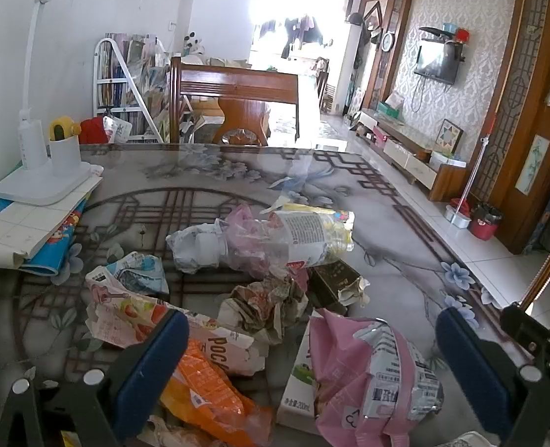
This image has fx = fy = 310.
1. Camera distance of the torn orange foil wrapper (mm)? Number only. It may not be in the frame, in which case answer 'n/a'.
161
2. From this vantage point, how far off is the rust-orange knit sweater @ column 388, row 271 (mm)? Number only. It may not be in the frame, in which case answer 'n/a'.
n/a
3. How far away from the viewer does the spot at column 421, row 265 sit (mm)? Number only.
417
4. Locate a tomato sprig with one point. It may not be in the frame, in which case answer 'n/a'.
n/a
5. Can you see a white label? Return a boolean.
True
